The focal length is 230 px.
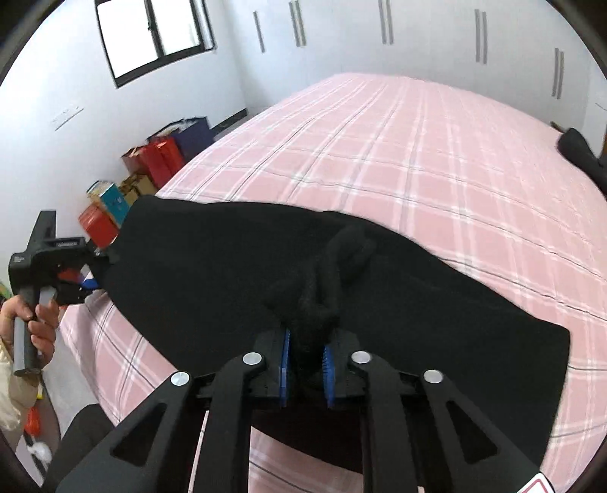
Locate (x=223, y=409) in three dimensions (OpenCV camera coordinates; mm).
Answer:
(-23, 44, 54)

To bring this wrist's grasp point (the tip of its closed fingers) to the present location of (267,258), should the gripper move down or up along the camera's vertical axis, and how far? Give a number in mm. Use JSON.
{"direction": "up", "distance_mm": 33}

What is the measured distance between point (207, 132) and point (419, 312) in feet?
4.887

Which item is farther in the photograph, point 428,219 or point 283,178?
point 283,178

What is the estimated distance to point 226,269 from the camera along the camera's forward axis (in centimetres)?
21.1

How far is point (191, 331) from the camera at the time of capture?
0.181 meters

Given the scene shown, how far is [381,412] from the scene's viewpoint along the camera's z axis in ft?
0.173

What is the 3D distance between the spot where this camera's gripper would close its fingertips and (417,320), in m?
0.091

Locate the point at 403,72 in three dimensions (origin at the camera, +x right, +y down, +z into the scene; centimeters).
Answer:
(72.7, -135.2, 123.9)

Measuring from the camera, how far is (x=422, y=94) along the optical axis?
62.5cm

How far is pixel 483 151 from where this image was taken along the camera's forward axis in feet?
1.163

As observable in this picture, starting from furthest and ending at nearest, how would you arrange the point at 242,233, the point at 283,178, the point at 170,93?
the point at 170,93 > the point at 283,178 > the point at 242,233

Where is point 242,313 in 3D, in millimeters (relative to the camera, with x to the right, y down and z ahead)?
(-51, 48, 185)

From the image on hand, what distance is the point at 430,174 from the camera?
0.316 m

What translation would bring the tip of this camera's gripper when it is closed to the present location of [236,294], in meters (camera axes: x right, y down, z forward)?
(-0.060, -0.002, 0.066)

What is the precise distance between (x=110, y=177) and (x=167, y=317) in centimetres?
158.9

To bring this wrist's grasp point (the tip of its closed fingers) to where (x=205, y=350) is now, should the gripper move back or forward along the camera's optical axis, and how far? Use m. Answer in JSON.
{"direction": "forward", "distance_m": 0.041}

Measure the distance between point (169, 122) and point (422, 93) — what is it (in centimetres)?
169.6

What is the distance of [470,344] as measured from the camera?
0.461ft

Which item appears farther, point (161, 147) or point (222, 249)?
point (161, 147)

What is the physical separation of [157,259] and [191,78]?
197.1 cm

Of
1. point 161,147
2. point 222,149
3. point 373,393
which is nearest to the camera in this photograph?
point 373,393

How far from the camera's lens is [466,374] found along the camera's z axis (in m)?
0.127

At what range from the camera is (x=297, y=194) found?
0.318 metres

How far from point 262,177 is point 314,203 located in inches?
4.50

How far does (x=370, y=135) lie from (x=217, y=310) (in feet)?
1.368
